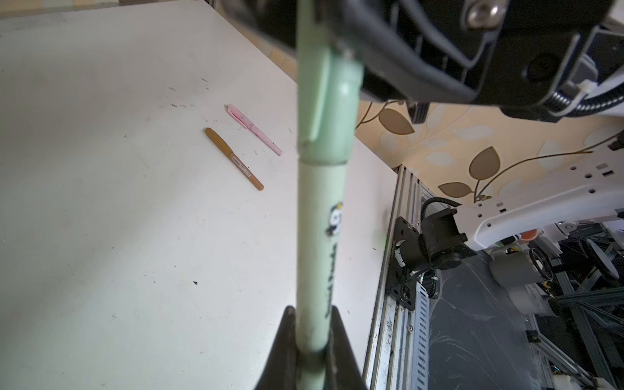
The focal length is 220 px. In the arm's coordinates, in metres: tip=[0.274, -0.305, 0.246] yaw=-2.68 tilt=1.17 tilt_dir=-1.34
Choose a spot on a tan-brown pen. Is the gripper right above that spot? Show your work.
Tan-brown pen: pixel (213, 136)
Going straight down, the gripper lands at: (217, 352)
Gap right in the picture ≈ -0.081 m
Gap up in the picture ≈ 0.291 m
Picture right, in the arm's axes = (cos(yaw), sin(yaw)) = (cos(-2.68), sin(-2.68)) = (-0.895, -0.445)
Picture up, in the arm's axes = (-sin(yaw), cos(yaw)) = (0.445, -0.895)
Move = gap right × picture right + gap up × picture up = -0.081 × (-0.895, -0.445) + 0.291 × (0.445, -0.895) = (0.202, -0.224) m
Goal = tip + move = (0.274, -0.305) + (0.202, -0.224) = (0.476, -0.529) m
Length of the move = √(0.202² + (-0.224)²) = 0.302 m
Lined up (within 0.02 m)? 0.302 ≥ 0.02, so no
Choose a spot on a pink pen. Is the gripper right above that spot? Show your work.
Pink pen: pixel (232, 110)
Going straight down, the gripper lands at: (217, 352)
Gap right in the picture ≈ -0.065 m (measured in the arm's xy plane; from this camera angle, the point appears right of the landing spot)
Gap up in the picture ≈ 0.371 m
Picture right, in the arm's axes = (cos(yaw), sin(yaw)) = (cos(-2.68), sin(-2.68)) = (-0.895, -0.445)
Picture up, in the arm's axes = (-sin(yaw), cos(yaw)) = (0.445, -0.895)
Move = gap right × picture right + gap up × picture up = -0.065 × (-0.895, -0.445) + 0.371 × (0.445, -0.895) = (0.223, -0.303) m
Goal = tip + move = (0.274, -0.305) + (0.223, -0.303) = (0.497, -0.608) m
Length of the move = √(0.223² + (-0.303)²) = 0.376 m
Lined up (within 0.02 m)? 0.376 ≥ 0.02, so no
